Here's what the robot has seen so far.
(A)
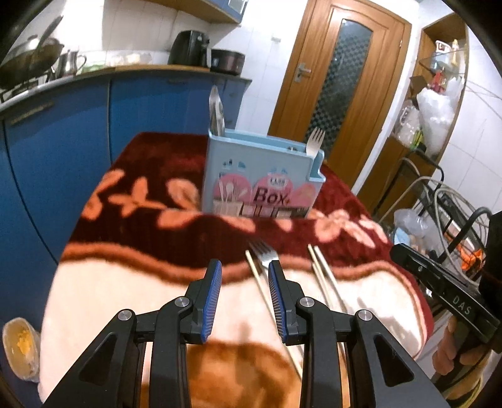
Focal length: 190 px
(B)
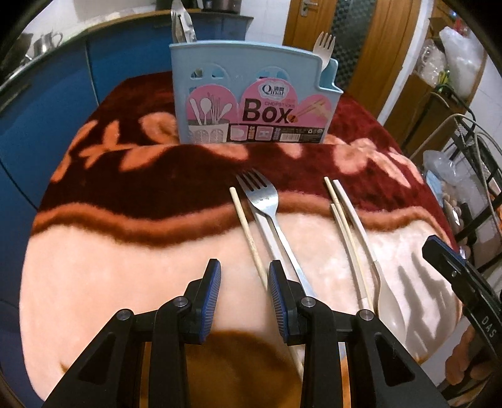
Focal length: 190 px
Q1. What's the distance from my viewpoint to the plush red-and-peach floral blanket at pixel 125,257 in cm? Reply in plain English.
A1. I'd say 12.3 cm.

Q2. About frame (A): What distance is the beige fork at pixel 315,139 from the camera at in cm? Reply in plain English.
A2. Depth: 30.4 cm.

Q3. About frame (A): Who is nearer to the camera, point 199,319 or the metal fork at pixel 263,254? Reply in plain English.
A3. Point 199,319 is closer to the camera.

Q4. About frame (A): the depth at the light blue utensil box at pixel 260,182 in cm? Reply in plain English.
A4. Estimated at 26.1 cm.

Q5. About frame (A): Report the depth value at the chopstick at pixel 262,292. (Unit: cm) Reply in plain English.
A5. The camera is 20.1 cm from the chopstick at pixel 262,292.

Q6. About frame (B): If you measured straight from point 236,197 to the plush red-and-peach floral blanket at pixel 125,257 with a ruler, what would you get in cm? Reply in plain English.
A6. roughly 10.0 cm

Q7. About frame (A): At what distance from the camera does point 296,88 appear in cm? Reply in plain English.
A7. Depth: 125.0 cm.

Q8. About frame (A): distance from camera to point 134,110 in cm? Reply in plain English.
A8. 56.0 cm from the camera.

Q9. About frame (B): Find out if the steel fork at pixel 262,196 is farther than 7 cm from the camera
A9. yes

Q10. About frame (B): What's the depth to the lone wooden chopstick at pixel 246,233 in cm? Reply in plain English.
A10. 14.4 cm.

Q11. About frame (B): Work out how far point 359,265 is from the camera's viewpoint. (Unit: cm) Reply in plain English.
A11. 13.6 cm or so.

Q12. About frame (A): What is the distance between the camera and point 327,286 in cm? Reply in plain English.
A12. 22.3 cm, roughly.

